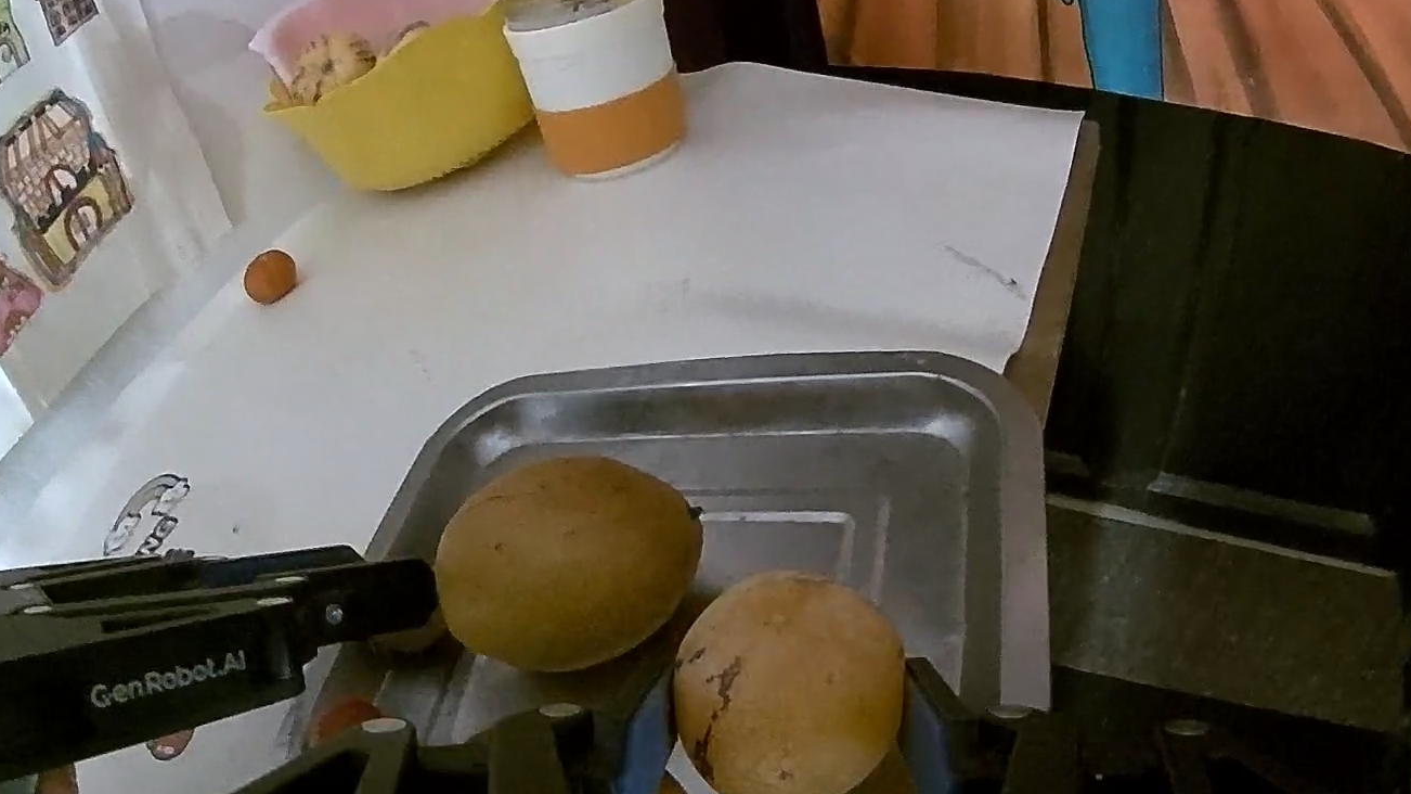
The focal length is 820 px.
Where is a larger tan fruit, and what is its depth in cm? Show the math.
Pixel: (569, 560)
Opposite edges: (553, 460), (588, 667)
Apparent span = sqrt((588 - 553)**2 + (667 - 460)**2) = 210 px
Physical span ~ 5.0 cm
Distance from the camera = focal length * physical span / apparent span = 820 * 5.0 / 210 = 19.5 cm
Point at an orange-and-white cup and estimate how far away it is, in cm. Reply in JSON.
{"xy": [599, 75], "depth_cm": 35.4}
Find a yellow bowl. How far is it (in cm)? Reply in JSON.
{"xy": [442, 100], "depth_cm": 37.4}
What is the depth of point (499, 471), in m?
0.268
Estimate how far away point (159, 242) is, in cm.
37.0
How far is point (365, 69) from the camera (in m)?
0.358
